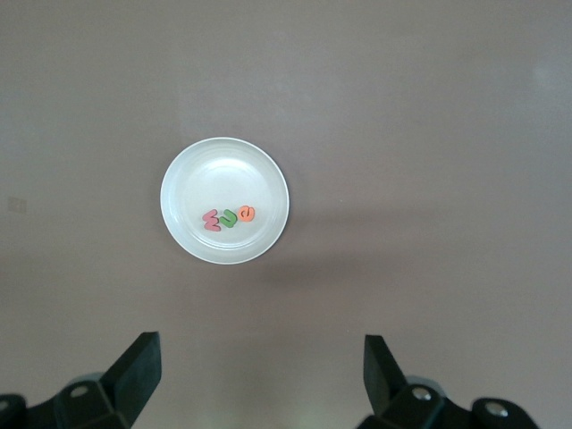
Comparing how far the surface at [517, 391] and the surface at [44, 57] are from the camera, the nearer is the surface at [44, 57].
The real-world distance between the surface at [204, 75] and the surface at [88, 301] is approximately 42.5 centimetres.
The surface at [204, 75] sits 52.0 centimetres from the camera.
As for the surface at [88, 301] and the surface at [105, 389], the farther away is the surface at [88, 301].
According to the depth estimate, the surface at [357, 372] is 60.6 centimetres from the camera.
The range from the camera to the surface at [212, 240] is 56.1 centimetres.
